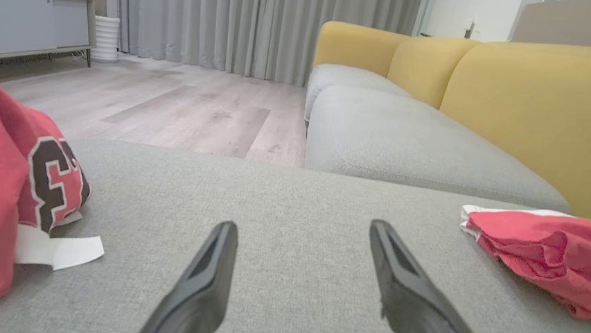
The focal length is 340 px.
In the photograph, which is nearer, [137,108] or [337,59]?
[137,108]

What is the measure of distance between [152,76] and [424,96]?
6.865 ft

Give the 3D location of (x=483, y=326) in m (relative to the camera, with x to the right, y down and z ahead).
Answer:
(0.143, 0.120, 0.239)

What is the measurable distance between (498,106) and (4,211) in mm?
1346

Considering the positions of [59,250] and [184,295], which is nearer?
[184,295]

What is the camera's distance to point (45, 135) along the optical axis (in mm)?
239

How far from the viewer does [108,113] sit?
178.4 cm

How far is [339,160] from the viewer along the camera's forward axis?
0.721 meters

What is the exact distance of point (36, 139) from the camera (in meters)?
0.228

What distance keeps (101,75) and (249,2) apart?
169.0cm

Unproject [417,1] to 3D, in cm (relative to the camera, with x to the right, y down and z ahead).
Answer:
(121.6, -162.9, 350.7)

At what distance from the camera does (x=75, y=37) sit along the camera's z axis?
250.1cm

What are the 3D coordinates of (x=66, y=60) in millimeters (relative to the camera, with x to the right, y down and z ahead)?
(-1855, -862, 2844)

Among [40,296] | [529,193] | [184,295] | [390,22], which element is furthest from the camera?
[390,22]

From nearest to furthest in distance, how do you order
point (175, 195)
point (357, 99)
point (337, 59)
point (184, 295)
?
1. point (184, 295)
2. point (175, 195)
3. point (357, 99)
4. point (337, 59)

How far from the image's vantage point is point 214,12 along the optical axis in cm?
360.2

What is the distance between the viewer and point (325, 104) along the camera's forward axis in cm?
127.6

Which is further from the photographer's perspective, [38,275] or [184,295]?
[38,275]

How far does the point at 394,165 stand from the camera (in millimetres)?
704

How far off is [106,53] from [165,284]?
3.344m

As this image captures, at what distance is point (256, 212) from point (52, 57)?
3.204 meters

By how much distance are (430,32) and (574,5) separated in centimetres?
171.1

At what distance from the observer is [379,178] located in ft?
2.253
